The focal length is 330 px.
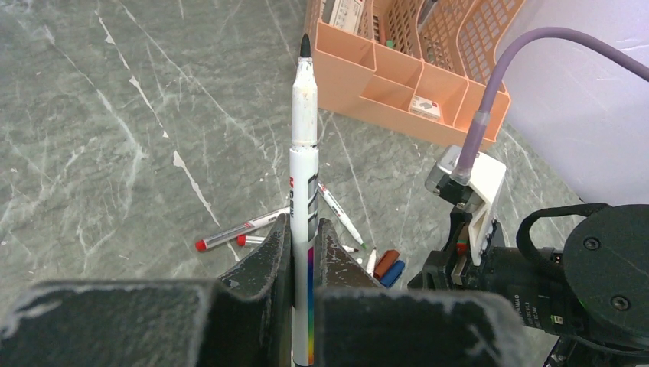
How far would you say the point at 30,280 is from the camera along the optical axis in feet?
0.85

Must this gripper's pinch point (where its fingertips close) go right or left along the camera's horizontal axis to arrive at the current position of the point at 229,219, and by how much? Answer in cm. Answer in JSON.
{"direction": "left", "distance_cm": 9.1}

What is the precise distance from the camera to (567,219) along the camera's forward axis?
56.0 cm

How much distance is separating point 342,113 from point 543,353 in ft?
1.34

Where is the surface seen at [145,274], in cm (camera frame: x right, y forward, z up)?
(-15.7, 29.0, -7.9)

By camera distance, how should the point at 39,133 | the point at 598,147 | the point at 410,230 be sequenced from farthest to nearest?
the point at 598,147, the point at 410,230, the point at 39,133

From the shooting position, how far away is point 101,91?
0.36 meters

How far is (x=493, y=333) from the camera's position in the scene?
32mm

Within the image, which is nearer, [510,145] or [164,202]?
[164,202]

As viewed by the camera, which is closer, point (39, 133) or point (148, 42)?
point (39, 133)

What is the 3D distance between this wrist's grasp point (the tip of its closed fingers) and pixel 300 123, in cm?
5.8

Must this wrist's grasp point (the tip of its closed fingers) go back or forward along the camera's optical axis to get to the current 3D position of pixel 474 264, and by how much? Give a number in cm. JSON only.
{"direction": "forward", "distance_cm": 7.7}

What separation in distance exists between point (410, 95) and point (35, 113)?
0.45 meters

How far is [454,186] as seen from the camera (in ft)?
0.73

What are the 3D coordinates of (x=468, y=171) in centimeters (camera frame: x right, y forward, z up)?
(9.3, 21.2, 0.9)

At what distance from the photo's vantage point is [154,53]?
1.378ft

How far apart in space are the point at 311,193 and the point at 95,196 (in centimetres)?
28.6

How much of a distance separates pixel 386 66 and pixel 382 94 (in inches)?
1.58

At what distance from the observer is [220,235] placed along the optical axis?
1.075 ft

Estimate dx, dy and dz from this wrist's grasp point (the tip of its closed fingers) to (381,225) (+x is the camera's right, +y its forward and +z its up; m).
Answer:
(0.078, 0.263, -0.032)

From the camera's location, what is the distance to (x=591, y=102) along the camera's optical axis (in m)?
0.59

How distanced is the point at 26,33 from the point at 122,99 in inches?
5.11

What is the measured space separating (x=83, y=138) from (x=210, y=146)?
0.12m

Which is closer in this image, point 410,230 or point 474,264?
point 474,264

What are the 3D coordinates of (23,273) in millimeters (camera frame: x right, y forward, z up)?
(-238, 259, -70)

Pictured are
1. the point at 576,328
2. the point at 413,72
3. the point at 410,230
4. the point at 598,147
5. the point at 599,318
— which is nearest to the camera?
the point at 599,318

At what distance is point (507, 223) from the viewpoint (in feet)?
1.64
